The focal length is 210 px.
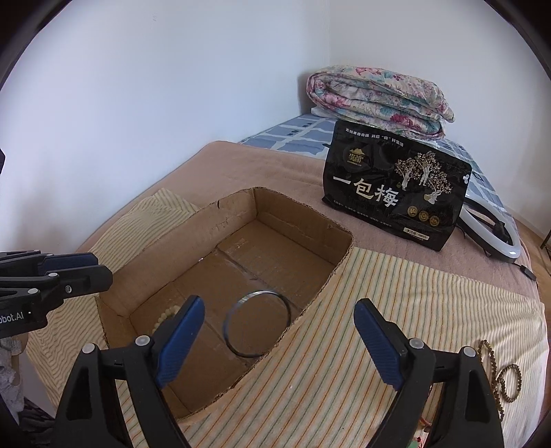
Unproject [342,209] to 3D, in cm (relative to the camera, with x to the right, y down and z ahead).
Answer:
(11.3, -5.2, 35.3)

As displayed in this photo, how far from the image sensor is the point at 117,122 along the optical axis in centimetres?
30.5

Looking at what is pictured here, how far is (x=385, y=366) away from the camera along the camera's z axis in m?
0.068

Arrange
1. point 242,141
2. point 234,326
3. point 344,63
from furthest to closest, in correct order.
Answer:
point 344,63, point 242,141, point 234,326

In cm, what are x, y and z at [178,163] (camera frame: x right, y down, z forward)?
(-26.9, -20.8, 50.6)

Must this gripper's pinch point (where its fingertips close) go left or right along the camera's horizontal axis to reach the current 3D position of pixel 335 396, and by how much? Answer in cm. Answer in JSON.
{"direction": "right", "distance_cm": 5.4}

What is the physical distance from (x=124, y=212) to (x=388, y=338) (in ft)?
1.622

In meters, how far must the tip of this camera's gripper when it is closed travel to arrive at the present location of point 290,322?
0.096

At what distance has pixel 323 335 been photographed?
20.2 centimetres

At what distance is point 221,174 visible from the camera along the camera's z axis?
45.8 centimetres

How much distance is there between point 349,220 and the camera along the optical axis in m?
0.338

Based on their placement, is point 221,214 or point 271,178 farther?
point 271,178

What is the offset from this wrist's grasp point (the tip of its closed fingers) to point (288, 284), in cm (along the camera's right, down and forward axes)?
(1.2, 1.6, 11.6)

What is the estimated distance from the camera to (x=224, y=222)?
0.949 ft

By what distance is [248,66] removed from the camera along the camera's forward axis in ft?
1.801

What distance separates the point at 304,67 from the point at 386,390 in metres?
1.251

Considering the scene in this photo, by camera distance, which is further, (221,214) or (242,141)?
(242,141)

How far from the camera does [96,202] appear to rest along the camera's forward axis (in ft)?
1.089

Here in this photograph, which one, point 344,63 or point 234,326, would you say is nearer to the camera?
point 234,326

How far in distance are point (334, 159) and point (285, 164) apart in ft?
0.606

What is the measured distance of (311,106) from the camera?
1.079 meters

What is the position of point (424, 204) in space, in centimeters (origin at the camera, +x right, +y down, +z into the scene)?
(22.3, -5.3, 26.3)

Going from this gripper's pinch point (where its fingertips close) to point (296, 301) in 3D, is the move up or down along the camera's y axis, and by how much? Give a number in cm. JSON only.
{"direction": "down", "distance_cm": 3.2}

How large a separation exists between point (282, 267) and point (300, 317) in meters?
0.107

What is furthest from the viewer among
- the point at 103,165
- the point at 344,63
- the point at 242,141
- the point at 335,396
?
the point at 344,63

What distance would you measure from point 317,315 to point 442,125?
3.448 feet

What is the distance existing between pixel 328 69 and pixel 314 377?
113.2cm
